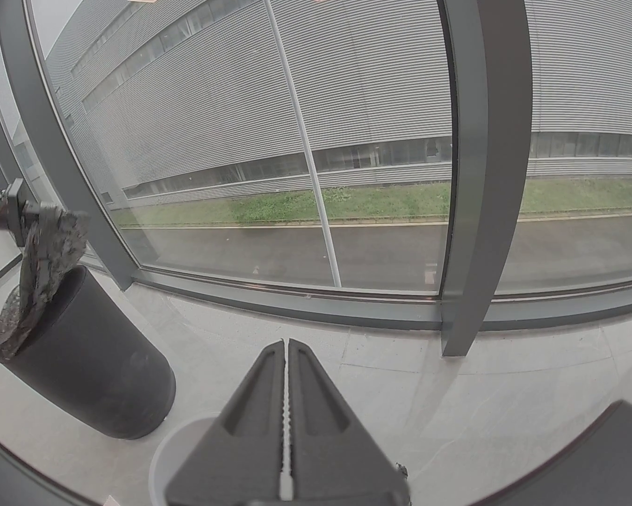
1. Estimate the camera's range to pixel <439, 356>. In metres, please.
The distance between the lens and pixel <439, 356> is 0.617 metres.
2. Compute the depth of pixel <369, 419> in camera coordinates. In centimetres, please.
Pixel <369, 419> is at a depth of 53.7 centimetres.
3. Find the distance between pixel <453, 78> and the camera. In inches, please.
The range from the camera to pixel <453, 78> is 13.3 inches.
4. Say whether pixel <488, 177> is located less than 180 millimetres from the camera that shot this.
no
